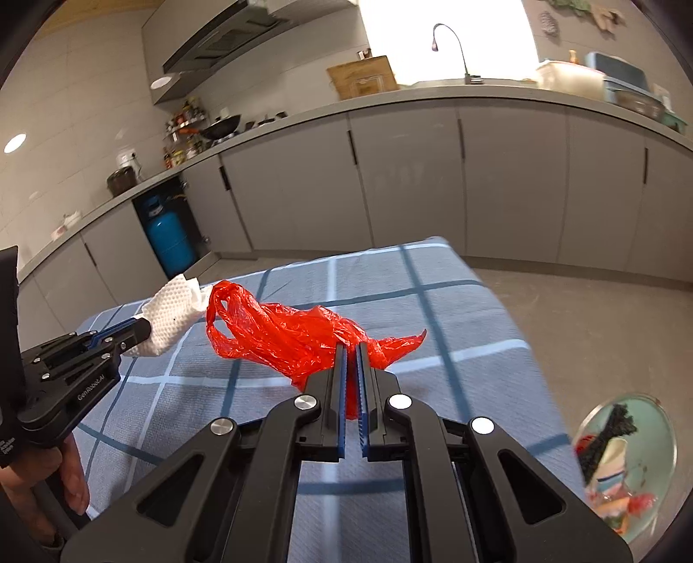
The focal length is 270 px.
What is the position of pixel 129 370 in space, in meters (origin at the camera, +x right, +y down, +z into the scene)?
(-0.322, 0.127, 0.282)

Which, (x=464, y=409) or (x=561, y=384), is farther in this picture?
(x=561, y=384)

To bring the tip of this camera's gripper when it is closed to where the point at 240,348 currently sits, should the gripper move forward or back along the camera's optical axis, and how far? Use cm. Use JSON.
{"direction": "forward", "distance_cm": 2.3}

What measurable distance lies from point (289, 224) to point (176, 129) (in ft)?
4.94

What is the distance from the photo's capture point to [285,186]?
1223 mm

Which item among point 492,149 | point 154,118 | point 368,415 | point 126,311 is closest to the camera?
point 368,415

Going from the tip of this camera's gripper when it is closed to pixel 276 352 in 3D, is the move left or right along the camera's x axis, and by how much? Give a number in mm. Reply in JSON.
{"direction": "left", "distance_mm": 39}

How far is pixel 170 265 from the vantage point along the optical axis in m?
1.57

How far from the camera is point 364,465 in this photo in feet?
0.52

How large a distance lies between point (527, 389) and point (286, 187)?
1.27m

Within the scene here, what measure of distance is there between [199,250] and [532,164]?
2102 mm

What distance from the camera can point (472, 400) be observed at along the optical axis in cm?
17.8

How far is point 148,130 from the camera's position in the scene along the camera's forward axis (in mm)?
1486

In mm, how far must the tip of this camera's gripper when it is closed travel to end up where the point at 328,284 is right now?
225

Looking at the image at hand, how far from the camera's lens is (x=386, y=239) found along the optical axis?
1.18 meters

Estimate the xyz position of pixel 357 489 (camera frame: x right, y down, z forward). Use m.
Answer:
(0.007, 0.139, 0.143)

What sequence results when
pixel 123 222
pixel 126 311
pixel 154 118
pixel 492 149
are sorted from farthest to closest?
1. pixel 154 118
2. pixel 123 222
3. pixel 492 149
4. pixel 126 311

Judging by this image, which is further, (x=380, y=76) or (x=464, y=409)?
(x=380, y=76)

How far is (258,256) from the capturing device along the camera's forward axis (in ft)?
5.34

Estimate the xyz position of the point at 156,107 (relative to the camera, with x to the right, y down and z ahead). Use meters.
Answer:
(-1.651, -1.538, 1.469)

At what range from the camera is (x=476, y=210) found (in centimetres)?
92.5

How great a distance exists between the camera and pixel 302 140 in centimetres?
103.9

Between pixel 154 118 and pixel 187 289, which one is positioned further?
pixel 154 118

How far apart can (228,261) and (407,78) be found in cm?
166.5

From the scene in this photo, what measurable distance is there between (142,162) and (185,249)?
2.944 feet

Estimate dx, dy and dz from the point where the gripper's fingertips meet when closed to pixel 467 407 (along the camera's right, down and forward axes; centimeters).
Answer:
(9.1, 5.7, 4.5)

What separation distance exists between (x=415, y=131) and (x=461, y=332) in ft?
2.85
